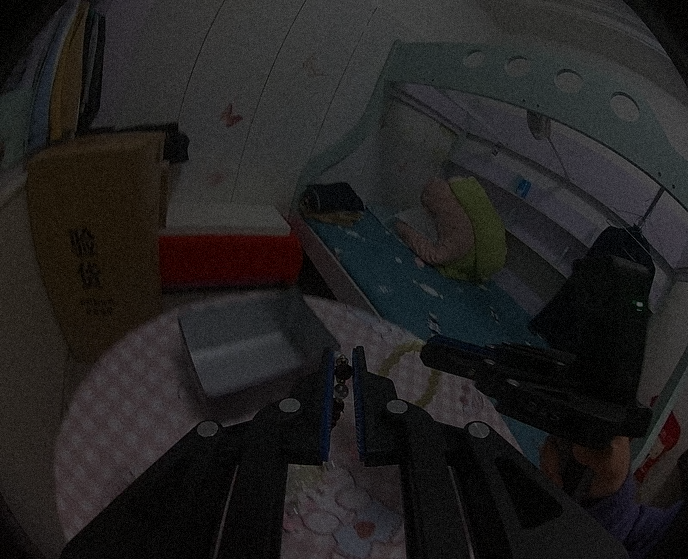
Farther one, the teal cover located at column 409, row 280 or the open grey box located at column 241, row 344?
The teal cover.
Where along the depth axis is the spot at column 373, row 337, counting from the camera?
Approximately 0.40 meters.
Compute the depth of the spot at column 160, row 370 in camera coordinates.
Approximately 0.23 meters.
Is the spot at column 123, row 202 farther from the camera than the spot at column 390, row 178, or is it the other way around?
The spot at column 390, row 178.
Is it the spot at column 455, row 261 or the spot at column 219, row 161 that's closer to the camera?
The spot at column 219, row 161.
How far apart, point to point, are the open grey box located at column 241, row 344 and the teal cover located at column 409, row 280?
Approximately 1.06 meters.
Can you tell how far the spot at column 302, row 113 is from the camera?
Approximately 1.24 meters.
